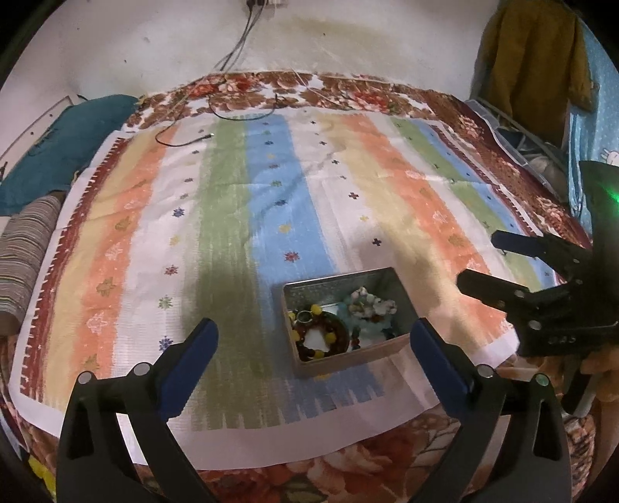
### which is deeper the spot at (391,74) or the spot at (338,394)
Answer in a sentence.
Ranking the spot at (391,74) and the spot at (338,394) by depth, the farther comes out as the spot at (391,74).

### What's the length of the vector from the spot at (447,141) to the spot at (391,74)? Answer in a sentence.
The actual distance between the spot at (447,141) and the spot at (391,74) is close to 46.8 cm.

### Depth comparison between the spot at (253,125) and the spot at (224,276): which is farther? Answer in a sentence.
Of the spot at (253,125) and the spot at (224,276), the more remote from the camera is the spot at (253,125).

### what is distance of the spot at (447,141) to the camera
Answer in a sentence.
The range from the camera to the spot at (447,141) is 75.0 cm.

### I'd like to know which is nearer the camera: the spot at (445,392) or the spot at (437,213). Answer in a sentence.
Depth-wise, of the spot at (445,392) and the spot at (437,213), the nearer is the spot at (445,392).

